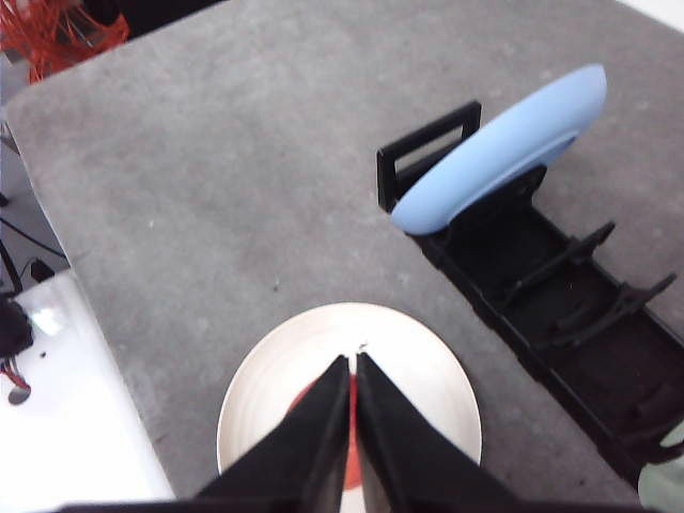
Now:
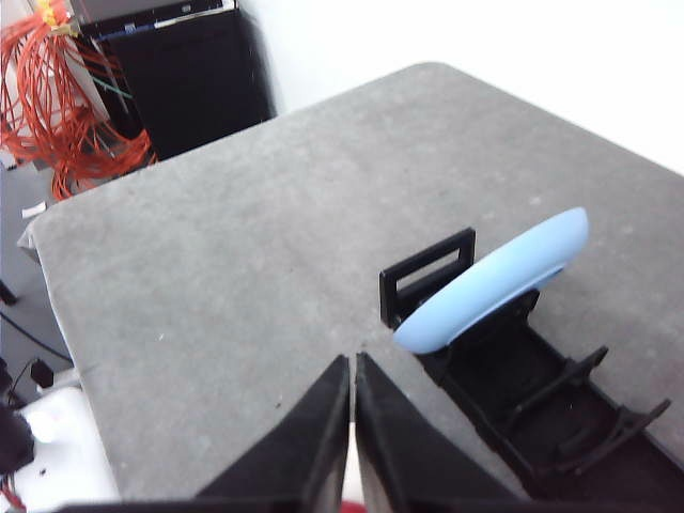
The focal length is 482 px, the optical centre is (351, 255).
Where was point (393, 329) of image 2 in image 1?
[391, 212]
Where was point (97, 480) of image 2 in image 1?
[98, 360]
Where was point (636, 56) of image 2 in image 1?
out of view
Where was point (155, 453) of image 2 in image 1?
[154, 335]
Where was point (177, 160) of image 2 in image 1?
[155, 36]
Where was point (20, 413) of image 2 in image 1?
[15, 299]
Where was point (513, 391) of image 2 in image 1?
[512, 271]
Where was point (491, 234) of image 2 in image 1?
[497, 113]
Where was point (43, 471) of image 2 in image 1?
[43, 354]
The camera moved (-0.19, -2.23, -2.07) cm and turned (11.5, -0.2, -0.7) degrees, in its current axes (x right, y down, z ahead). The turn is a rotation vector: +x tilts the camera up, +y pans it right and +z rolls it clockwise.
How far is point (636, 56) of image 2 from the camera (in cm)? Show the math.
Same point in image 1: out of view, so can't triangulate
Estimated depth ~ 65.3 cm
